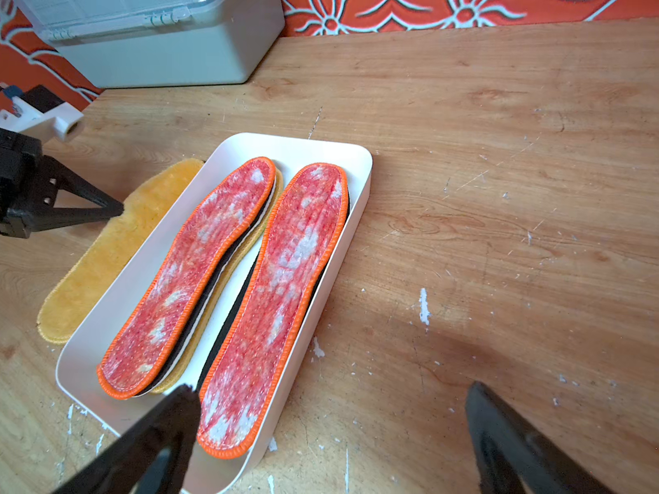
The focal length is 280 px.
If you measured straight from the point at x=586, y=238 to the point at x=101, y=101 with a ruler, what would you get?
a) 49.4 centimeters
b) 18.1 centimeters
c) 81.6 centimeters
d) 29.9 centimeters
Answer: c) 81.6 centimeters
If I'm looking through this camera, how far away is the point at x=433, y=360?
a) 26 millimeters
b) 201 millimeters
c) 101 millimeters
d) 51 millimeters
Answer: b) 201 millimeters
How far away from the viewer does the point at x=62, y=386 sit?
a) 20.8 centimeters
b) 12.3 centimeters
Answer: a) 20.8 centimeters
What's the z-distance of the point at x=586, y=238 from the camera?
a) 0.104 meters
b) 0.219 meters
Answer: b) 0.219 meters
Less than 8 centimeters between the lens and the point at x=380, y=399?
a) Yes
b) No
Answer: b) No
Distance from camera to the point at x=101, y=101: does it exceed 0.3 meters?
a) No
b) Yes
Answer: b) Yes
